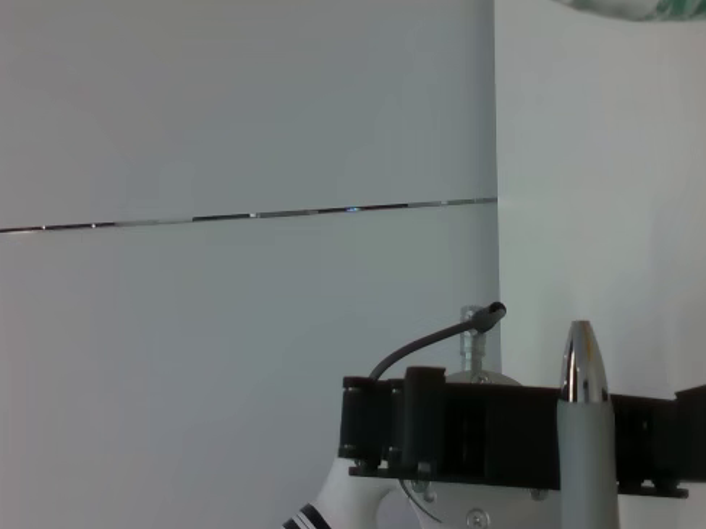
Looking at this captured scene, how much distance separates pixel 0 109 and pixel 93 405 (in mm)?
257

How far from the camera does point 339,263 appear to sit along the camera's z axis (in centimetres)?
78.2

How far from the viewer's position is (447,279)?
0.801 meters

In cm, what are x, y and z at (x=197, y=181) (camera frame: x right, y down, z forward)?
(-13.3, -7.1, 75.3)

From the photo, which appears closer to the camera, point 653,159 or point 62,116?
point 653,159

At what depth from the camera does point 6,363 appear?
2.442 ft

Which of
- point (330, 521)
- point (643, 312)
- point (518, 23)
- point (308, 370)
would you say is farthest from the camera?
point (308, 370)

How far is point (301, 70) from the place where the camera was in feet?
2.472

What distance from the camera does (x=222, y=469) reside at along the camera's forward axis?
2.585 feet

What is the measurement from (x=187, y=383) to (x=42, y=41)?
308 millimetres

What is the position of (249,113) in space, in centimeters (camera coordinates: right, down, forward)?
(-8.9, -13.0, 75.1)

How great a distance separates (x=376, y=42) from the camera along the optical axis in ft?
2.497

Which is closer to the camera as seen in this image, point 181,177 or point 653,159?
point 653,159

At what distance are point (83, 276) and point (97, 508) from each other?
0.202 m

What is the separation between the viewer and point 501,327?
791 mm

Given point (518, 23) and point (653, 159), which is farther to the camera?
point (518, 23)

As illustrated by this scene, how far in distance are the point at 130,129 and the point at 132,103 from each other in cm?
2.1

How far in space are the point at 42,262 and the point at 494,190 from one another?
39.7 centimetres

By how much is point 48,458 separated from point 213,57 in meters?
0.368

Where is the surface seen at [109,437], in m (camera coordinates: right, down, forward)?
(-0.209, 0.148, 0.767)

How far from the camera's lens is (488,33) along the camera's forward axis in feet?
2.550

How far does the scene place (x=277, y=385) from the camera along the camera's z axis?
30.95 inches

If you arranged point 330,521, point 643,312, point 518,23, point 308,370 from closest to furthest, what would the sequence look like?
point 330,521
point 643,312
point 518,23
point 308,370
